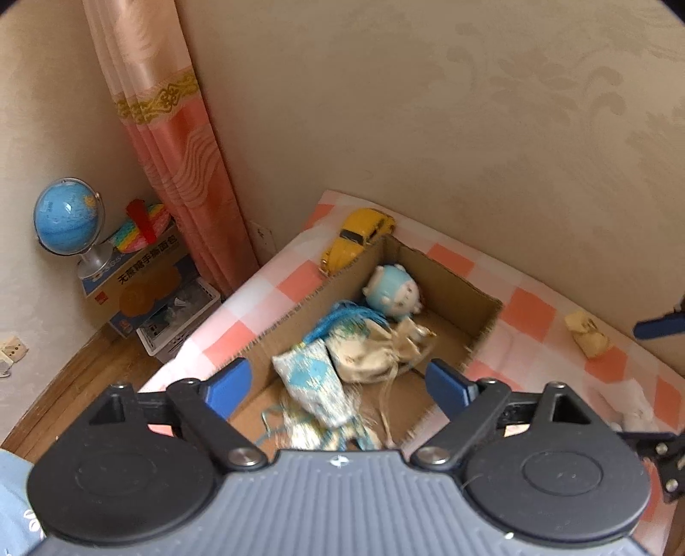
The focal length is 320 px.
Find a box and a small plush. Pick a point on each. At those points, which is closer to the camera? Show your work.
Box: at (139, 282), depth: about 76.6 cm
Small plush: at (391, 292), depth: about 28.3 cm
Compare the depths: 28.3 < 76.6
Closer: small plush
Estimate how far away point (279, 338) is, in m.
0.258
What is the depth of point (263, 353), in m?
0.252
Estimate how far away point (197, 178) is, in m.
0.608
